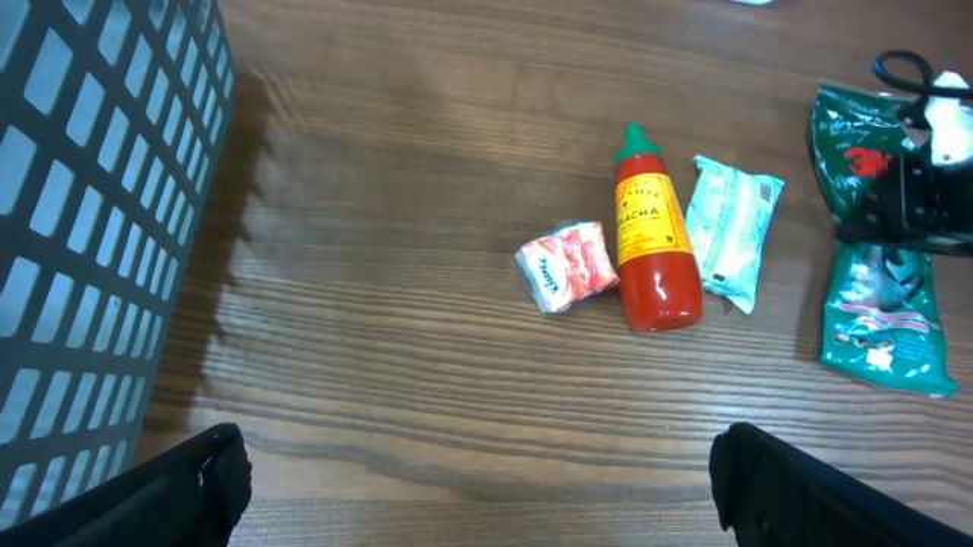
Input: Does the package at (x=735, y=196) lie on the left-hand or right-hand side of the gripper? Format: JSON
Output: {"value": "right"}
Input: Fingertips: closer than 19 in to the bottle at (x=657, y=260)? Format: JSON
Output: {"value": true}
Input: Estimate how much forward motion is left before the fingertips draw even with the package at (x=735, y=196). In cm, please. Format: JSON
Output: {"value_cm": 33.2}
